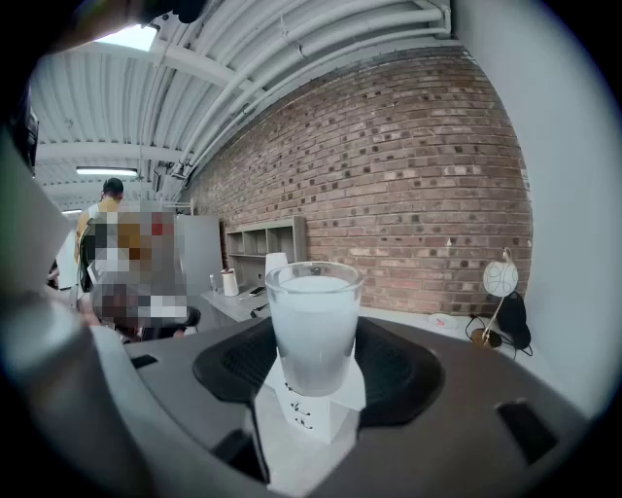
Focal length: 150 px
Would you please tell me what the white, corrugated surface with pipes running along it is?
It is the ceiling of the room.
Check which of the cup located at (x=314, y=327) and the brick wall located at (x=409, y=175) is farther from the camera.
The brick wall is further.
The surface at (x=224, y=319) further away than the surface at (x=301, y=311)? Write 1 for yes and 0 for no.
1
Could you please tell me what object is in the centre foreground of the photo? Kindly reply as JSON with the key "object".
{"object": "glass"}
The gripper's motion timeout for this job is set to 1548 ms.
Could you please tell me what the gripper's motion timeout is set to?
1548 ms
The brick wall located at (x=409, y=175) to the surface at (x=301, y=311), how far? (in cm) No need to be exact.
I'd say 87 cm.
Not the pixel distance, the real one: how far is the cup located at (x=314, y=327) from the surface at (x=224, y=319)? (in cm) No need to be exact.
It's about 139 cm.
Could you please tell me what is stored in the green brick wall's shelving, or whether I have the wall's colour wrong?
The wall is reddish-brown, not green.
